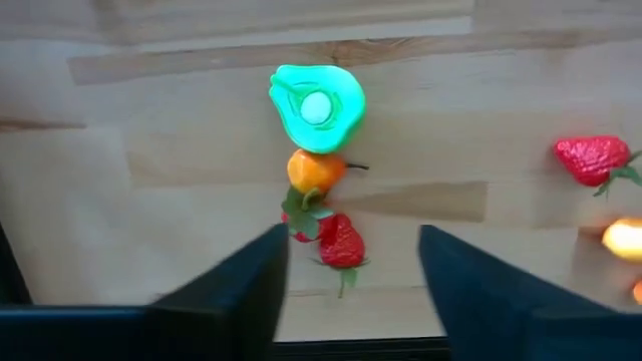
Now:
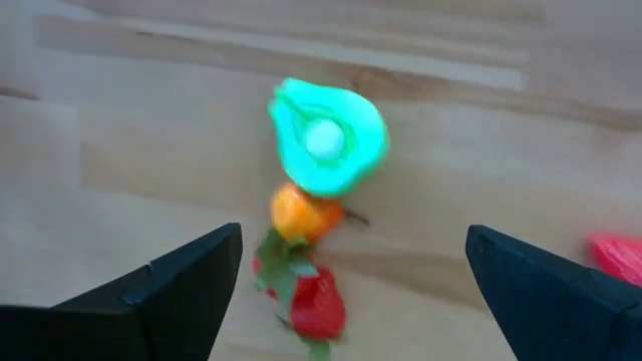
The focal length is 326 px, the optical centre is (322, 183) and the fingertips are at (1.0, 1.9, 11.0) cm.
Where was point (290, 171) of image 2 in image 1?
[295, 139]
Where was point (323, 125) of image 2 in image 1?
[313, 97]
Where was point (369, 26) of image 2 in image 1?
[335, 7]
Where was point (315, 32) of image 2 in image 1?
[291, 22]
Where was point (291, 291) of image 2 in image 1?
[315, 233]
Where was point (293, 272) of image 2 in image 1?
[313, 217]
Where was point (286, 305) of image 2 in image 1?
[314, 245]
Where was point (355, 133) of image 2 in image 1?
[339, 98]
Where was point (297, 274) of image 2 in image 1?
[317, 218]
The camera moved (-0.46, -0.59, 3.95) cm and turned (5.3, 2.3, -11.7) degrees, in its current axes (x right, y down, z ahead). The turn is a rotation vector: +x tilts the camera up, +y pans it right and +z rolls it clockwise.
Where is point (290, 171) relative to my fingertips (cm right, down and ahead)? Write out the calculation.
Same point in image 1: (295, 139)
Lens distortion: small
Corrected for the turn = (295, 139) rotated by (-5.3, -2.3, 11.7) degrees = (289, 163)
Disparity in y = 163 - 171 = -8 px, too small to triangulate
Depth by eye ~ 15.1 cm
Right of the camera = (x - centre x) * depth / focal length = (290 - 322) * 15.1 / 326 = -1.5 cm
Down from the camera = (y - centre y) * depth / focal length = (171 - 183) * 15.1 / 326 = -0.6 cm
From the fingertips = (right, down, depth) - fingertips = (-1.5, -0.6, 15.1) - (1.0, 1.9, 11.0) = (-2.5, -2.5, 4.1) cm
Would the fingertips close on that exact spot? no
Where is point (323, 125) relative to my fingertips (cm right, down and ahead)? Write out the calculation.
Same point in image 1: (313, 97)
Lens distortion: small
Corrected for the turn = (313, 97) rotated by (-5.3, -2.3, 11.7) degrees = (315, 127)
Disparity in x = 315 - 323 = -8 px, too small to triangulate
Depth by eye ~ 14.9 cm
Right of the camera = (x - centre x) * depth / focal length = (323 - 322) * 14.9 / 326 = 0.0 cm
Down from the camera = (y - centre y) * depth / focal length = (125 - 183) * 14.9 / 326 = -2.7 cm
From the fingertips = (right, down, depth) - fingertips = (0.0, -2.7, 14.9) - (1.0, 1.9, 11.0) = (-1.0, -4.6, 3.9) cm
Would the fingertips close on that exact spot? no
